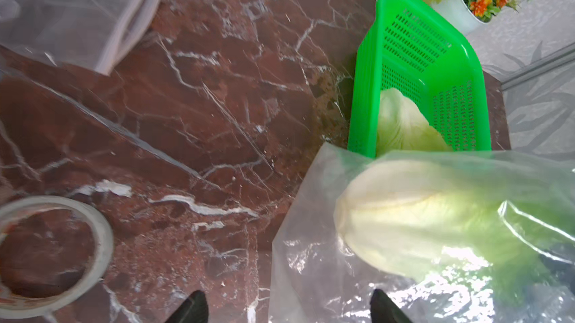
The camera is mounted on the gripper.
> How should I move, left or right, to get my gripper in line with the tape roll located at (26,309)?
left
> What is the projected distance from the fingertips to the tape roll along the approach direction? I need it in cm. Just the number.
5.5
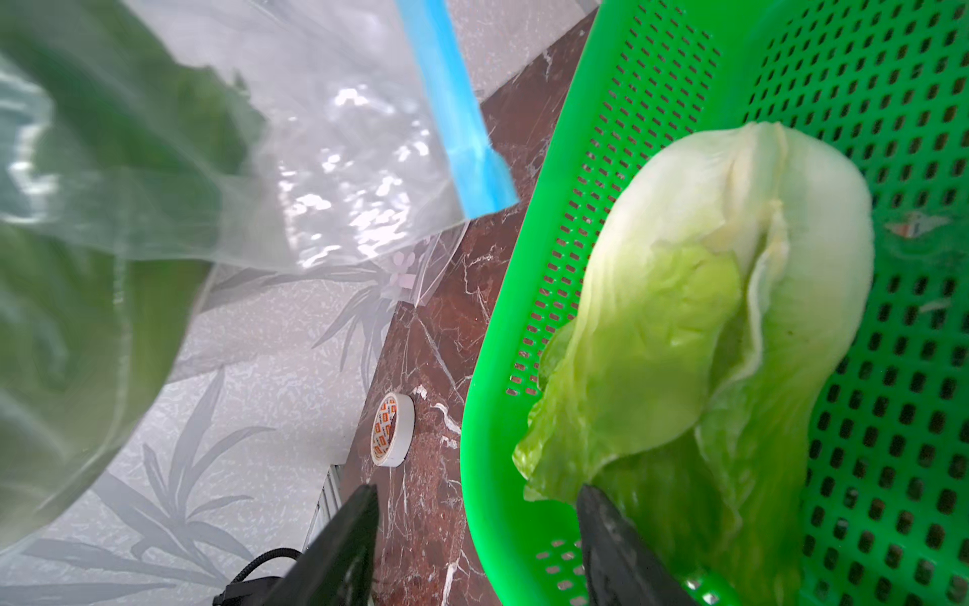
> How should I move, left or right, to get my gripper in line with the green basket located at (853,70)?
right
> What is the projected distance from the fingertips to the green basket along the approach direction? I need it in cm. Just the number.
14.3
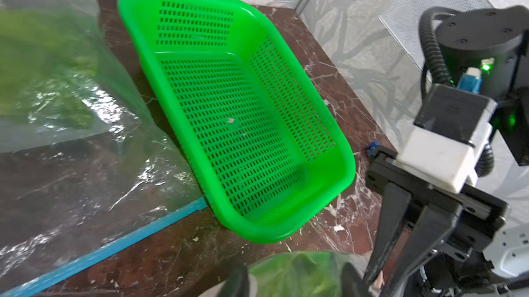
> How should I move, left or right, to get my gripper in line with the green basket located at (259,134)?
left
> What is the projected distance from the fingertips to the green basket along the approach direction? I need it in cm. Just the number.
34.4
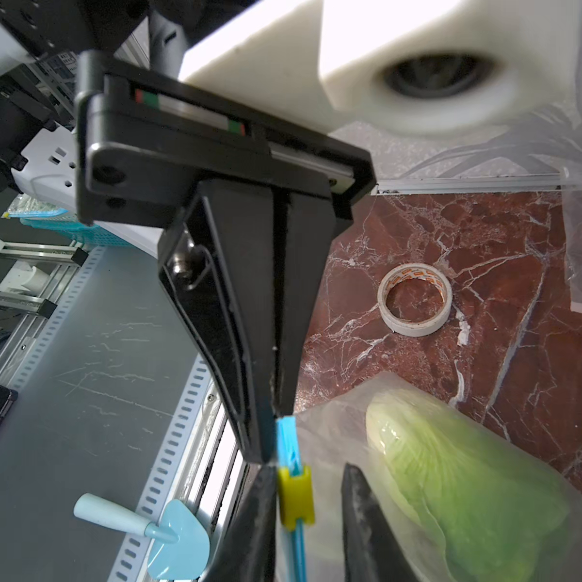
> How should I move, left or right, to get my gripper in line with the tape roll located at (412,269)?
right
> What is the projected distance from the fingertips to the tape roll along the approach direction? I need it in cm. Just the number.
35.9
